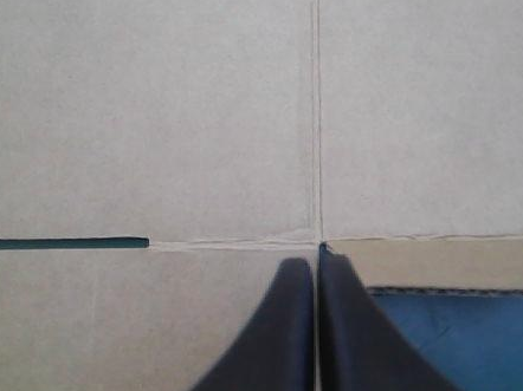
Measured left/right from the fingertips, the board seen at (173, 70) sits 5.6 cm to the left.
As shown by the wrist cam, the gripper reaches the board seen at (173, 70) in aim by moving up.
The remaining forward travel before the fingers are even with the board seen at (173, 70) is 13.7 cm.
